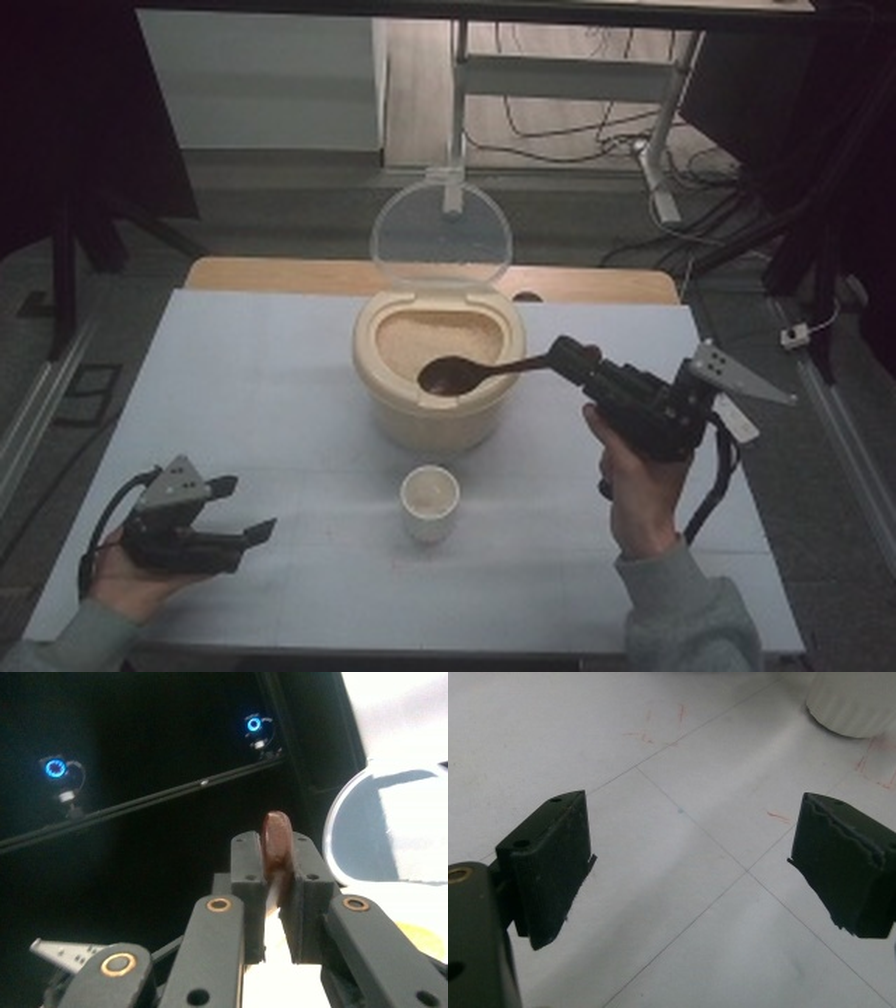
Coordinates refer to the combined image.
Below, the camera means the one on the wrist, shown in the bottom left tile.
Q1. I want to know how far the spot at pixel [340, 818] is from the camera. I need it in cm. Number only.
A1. 34.8

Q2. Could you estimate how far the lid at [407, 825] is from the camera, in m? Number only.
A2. 0.277

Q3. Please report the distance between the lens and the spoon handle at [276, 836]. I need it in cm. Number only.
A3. 8.9

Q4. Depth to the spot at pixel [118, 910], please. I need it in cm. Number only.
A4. 120.7

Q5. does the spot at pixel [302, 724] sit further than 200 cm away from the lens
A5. No.

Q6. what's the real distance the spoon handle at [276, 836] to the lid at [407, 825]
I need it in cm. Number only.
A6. 24.6

